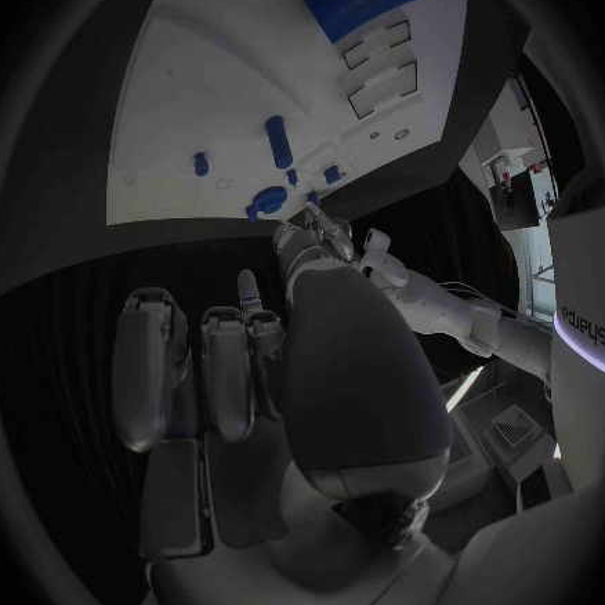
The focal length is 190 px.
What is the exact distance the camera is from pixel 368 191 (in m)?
0.456

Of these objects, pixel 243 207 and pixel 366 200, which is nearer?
pixel 243 207

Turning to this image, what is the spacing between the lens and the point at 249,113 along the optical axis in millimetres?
117

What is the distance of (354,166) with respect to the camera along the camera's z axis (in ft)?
0.942

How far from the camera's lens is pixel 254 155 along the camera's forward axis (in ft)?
0.572

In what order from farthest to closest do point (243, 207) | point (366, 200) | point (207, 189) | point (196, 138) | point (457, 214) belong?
point (457, 214) > point (366, 200) > point (243, 207) > point (207, 189) > point (196, 138)

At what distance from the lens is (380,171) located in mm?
353

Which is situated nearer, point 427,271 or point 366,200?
point 366,200

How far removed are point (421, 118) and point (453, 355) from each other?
138.6 cm

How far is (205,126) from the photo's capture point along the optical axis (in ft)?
0.355

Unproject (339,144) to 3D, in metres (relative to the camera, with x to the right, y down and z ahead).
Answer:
(0.051, -0.173, 0.216)

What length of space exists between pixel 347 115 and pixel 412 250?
45.31 inches

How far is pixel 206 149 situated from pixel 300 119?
0.294 feet

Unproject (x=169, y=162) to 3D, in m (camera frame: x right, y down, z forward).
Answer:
(-0.117, -0.098, 0.120)

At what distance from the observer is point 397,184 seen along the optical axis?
0.463 meters

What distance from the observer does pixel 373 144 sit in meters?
0.226

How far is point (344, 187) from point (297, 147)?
21.8 centimetres

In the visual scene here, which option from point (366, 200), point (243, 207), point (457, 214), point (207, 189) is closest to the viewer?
point (207, 189)

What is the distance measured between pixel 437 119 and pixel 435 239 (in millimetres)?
1181

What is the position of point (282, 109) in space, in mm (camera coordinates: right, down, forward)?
(-17, -131, 125)

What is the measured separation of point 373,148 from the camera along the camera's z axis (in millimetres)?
239

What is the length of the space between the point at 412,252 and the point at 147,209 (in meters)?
1.315

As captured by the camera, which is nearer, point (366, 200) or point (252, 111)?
point (252, 111)
